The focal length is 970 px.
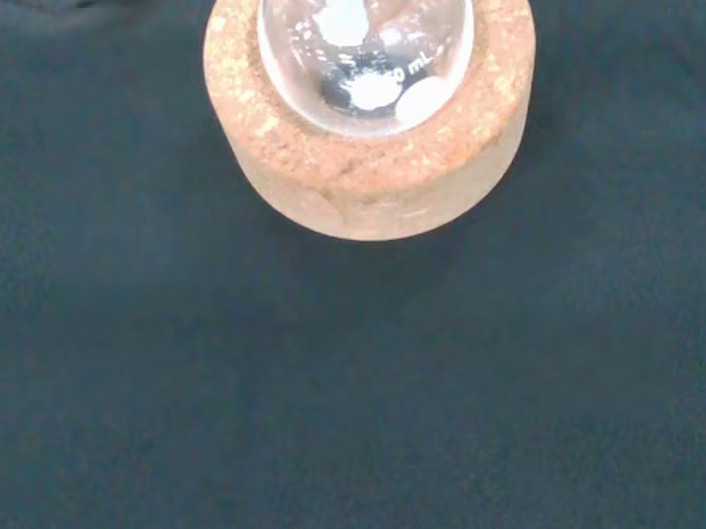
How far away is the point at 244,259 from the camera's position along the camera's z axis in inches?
9.60

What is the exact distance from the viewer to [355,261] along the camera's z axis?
0.24m

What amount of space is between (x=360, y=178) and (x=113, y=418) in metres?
0.08

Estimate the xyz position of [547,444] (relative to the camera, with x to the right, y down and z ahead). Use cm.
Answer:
(4.5, 4.1, 22.1)

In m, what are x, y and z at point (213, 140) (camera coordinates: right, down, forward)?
(-0.037, -0.033, 0.257)

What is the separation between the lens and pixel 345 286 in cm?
23.9

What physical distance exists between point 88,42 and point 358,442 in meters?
0.14

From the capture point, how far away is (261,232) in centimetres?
24.6

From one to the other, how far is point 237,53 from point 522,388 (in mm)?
103

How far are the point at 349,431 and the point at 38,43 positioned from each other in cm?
14.0

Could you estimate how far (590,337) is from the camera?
9.02 inches

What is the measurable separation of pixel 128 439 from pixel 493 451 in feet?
0.28

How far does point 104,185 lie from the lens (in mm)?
255

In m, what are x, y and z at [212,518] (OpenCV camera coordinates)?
(-0.032, 0.058, 0.221)

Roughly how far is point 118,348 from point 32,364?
0.069 ft

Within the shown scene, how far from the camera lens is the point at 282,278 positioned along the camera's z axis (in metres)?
0.24

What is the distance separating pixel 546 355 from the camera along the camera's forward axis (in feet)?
0.75

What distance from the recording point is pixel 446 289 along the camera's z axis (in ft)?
0.78
